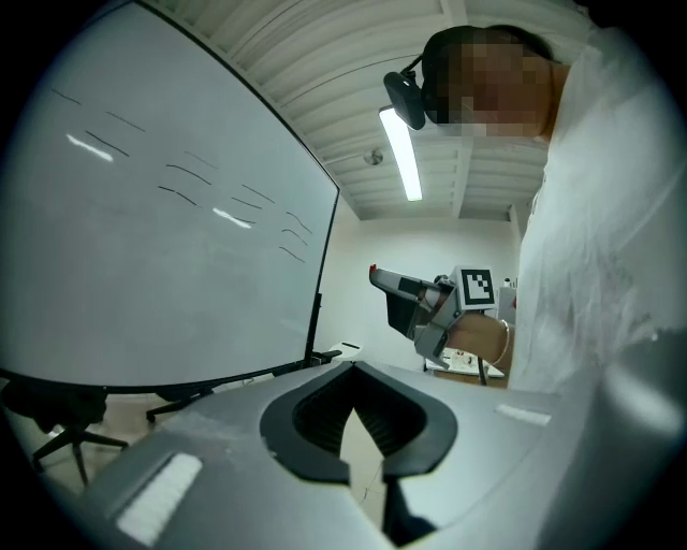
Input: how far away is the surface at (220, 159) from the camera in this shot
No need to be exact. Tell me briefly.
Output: Close to 11 inches.
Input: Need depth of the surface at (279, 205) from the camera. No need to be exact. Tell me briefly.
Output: Depth: 18 inches.
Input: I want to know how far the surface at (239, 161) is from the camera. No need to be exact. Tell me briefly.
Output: Looks like 13 inches.
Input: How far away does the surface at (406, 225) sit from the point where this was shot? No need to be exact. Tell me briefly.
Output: Its depth is about 96 inches.
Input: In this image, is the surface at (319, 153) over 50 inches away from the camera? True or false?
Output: True
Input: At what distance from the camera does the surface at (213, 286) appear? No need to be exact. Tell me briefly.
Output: Maybe 12 inches.
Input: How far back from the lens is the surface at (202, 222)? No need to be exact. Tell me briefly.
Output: Depth: 11 inches.
